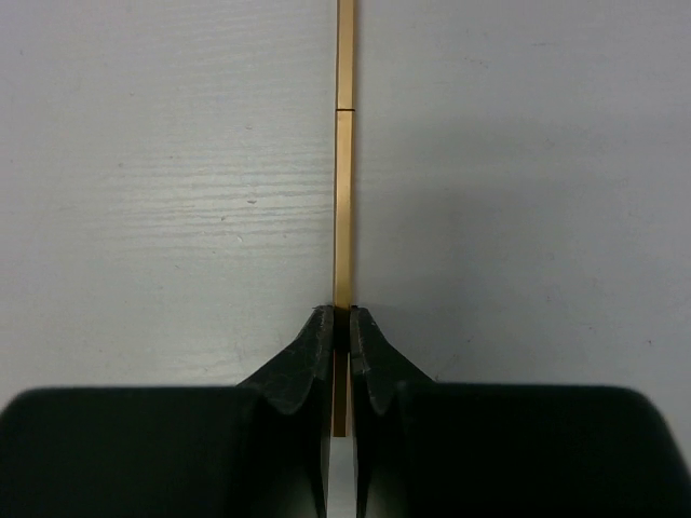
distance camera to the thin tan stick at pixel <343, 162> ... 145 millimetres
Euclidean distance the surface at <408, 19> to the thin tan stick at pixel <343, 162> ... 52 millimetres
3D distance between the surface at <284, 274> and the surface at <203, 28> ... 89 millimetres
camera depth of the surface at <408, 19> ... 142 millimetres
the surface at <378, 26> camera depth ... 142 millimetres
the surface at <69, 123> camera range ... 150 millimetres
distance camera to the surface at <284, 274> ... 150 millimetres
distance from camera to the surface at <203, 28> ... 145 millimetres
